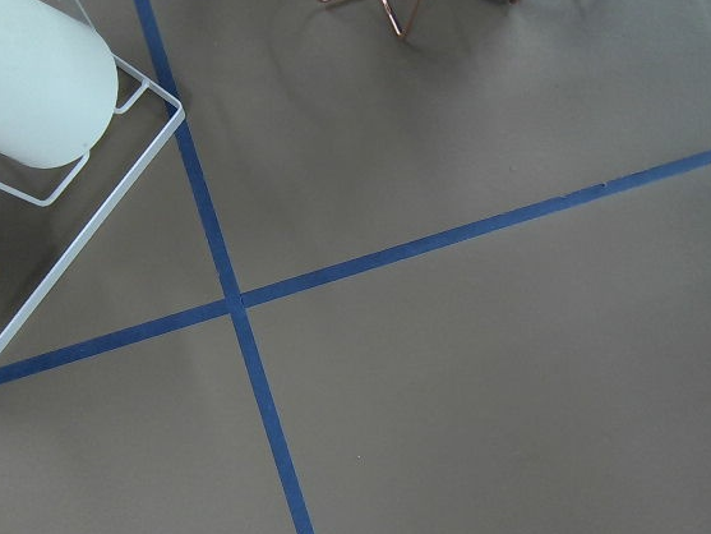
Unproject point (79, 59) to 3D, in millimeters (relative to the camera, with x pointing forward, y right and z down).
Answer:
(274, -126, -95)

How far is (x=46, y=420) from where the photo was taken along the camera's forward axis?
35.4 cm

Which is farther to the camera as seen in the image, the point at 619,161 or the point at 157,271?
the point at 619,161

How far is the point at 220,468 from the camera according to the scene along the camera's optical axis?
1.189 feet

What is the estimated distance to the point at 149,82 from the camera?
388 millimetres

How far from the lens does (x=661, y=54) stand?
443 millimetres

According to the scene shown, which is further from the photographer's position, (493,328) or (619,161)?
(619,161)

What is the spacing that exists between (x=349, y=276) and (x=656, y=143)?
24.5 centimetres

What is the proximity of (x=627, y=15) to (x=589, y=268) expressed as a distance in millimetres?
194

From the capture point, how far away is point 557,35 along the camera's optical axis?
43.5cm

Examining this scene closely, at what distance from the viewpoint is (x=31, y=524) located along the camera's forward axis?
13.56 inches

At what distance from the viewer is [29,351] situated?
360mm

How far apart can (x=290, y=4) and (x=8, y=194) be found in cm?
22.3

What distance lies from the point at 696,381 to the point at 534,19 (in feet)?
0.920

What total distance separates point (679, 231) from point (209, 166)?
330 mm

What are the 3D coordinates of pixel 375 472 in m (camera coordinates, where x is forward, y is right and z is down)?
(0.373, 0.013, 0.130)

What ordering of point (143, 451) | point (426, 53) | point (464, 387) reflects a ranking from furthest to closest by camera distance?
point (426, 53)
point (464, 387)
point (143, 451)

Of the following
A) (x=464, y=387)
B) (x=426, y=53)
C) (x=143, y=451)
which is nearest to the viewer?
(x=143, y=451)

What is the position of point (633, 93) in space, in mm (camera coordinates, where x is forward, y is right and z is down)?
(435, 202, -126)

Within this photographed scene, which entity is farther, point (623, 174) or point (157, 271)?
point (623, 174)

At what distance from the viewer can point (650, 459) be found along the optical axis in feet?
1.298

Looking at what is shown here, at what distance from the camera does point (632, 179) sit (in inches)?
16.74

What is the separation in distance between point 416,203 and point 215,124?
144mm
